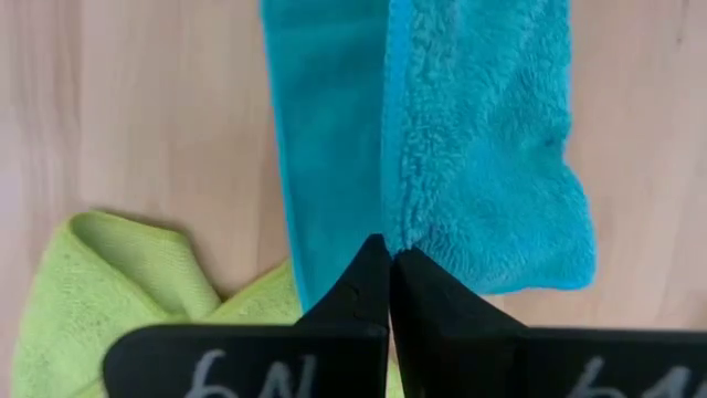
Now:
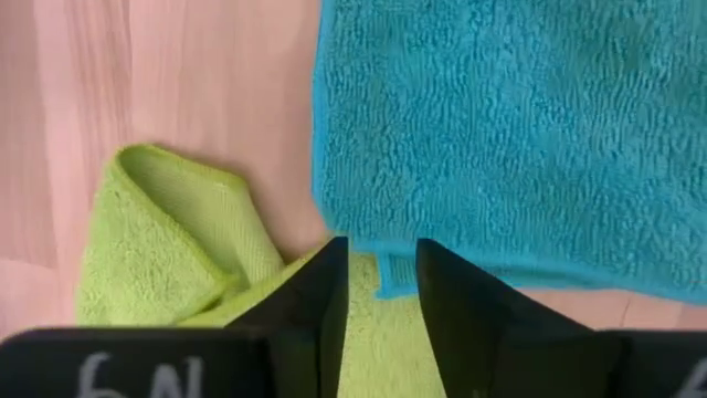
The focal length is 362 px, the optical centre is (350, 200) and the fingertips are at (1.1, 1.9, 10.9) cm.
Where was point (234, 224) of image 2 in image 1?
[177, 273]
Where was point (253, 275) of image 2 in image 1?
[195, 313]
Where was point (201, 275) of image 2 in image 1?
[148, 318]
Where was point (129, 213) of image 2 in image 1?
[78, 271]
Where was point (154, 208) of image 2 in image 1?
[103, 264]
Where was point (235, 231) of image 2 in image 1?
[178, 278]
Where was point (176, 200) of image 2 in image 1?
[123, 257]
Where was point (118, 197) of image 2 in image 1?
[68, 257]
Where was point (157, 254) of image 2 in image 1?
[104, 305]
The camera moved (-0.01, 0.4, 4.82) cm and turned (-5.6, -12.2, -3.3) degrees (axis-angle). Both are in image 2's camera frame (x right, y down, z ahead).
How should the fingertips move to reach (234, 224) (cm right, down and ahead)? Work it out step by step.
Same point in image 1: (177, 273)
Lens distortion: small
Without the rotation = (177, 273) rotated by (5.6, 12.2, 3.3) degrees = (263, 226)
Disparity in x = 263 - 234 = 29 px
Pixels from centre = 263 - 350 = -87 px
Depth = (focal length * move right - pixels from centre * move ahead) / disparity = (362 * (-0.01) - (-87) * 4.82) / 29 = (-3.62 - (-419.34)) / 29 = 415.72 / 29 = 14.3 cm
Right of the camera = (x - centre x) * depth / focal length = (234 - 350) * 14.3 / 362 = -4.6 cm
Down from the camera = (y - centre y) * depth / focal length = (224 - 200) * 14.3 / 362 = 0.9 cm
Offset = (right, down, depth) - fingertips = (-4.6, 0.9, 14.3) - (1.1, 1.9, 10.9) = (-5.7, -1.0, 3.4) cm
Would the fingertips close on that exact spot? no
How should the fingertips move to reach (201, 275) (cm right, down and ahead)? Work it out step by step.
Same point in image 1: (148, 318)
Lens distortion: small
Without the rotation = (148, 318) rotated by (5.6, 12.2, 3.3) degrees = (238, 263)
Disparity in x = 238 - 201 = 37 px
Pixels from centre = 238 - 350 = -112 px
Depth = (focal length * move right - pixels from centre * move ahead) / disparity = (362 * (-0.01) - (-112) * 4.82) / 37 = (-3.62 - (-539.84)) / 37 = 536.22 / 37 = 14.5 cm
Right of the camera = (x - centre x) * depth / focal length = (201 - 350) * 14.5 / 362 = -6.0 cm
Down from the camera = (y - centre y) * depth / focal length = (275 - 200) * 14.5 / 362 = 3.0 cm
Offset = (right, down, depth) - fingertips = (-6.0, 3.0, 14.5) - (1.1, 1.9, 10.9) = (-7.1, 1.1, 3.6) cm
Would the fingertips close on that exact spot? no
